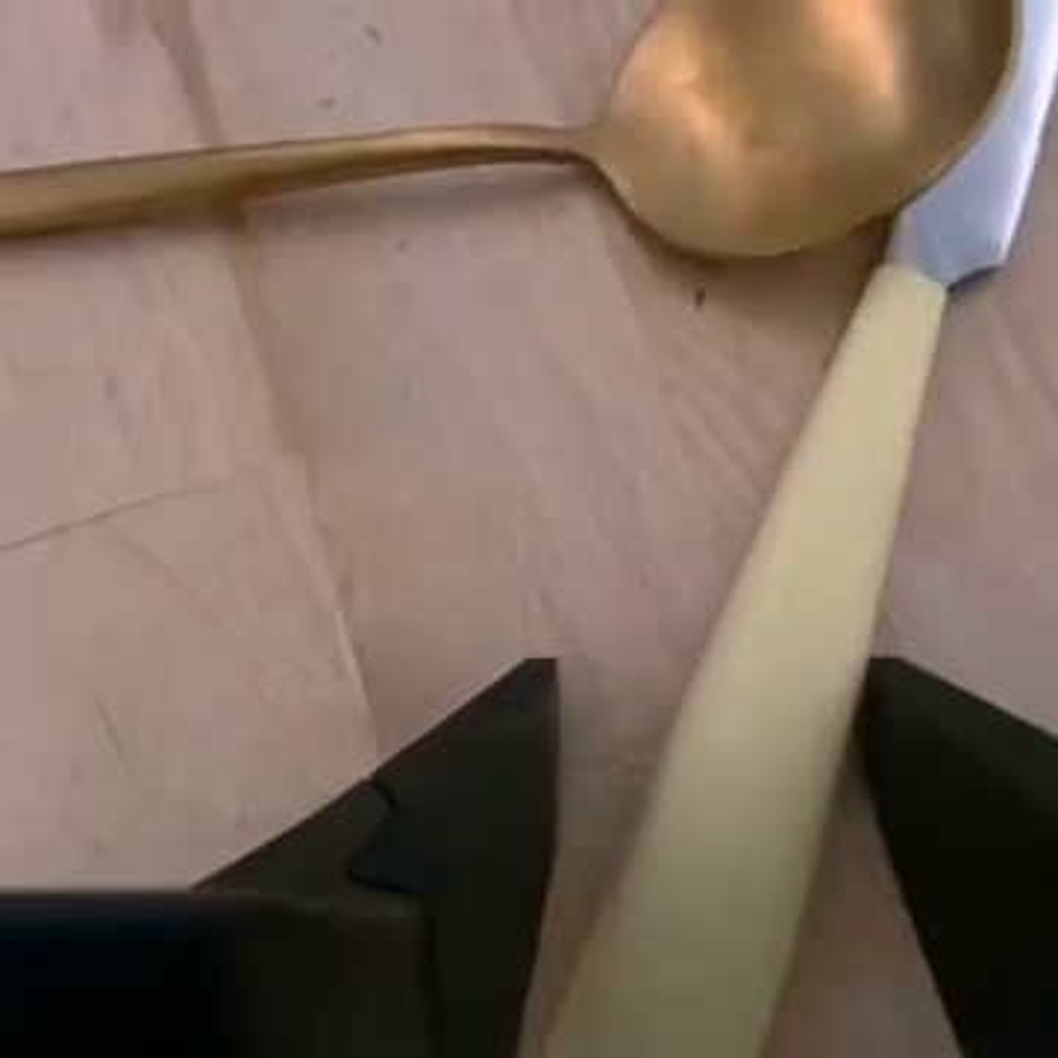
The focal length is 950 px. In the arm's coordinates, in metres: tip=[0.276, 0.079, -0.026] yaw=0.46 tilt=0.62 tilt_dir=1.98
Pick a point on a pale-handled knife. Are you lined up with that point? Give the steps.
Pale-handled knife: pixel (803, 559)
Going straight down, the gripper lands at: (710, 695)
Offset right in the picture ≈ 0.007 m
Offset up in the picture ≈ 0.011 m
Picture right, in the arm's axes = (cos(yaw), sin(yaw)) = (cos(0.46), sin(0.46)) = (0.896, 0.444)
Picture up, in the arm's axes = (-sin(yaw), cos(yaw)) = (-0.444, 0.896)
Move = offset right × picture right + offset up × picture up = 0.007 × (0.896, 0.444) + 0.011 × (-0.444, 0.896) = (0.001, 0.013) m
Goal = tip + move = (0.276, 0.079) + (0.001, 0.013) = (0.277, 0.092) m
Distance to move = √(0.001² + 0.013²) = 0.013 m
Lined up (within 0.02 m)? 0.013 < 0.02, so yes
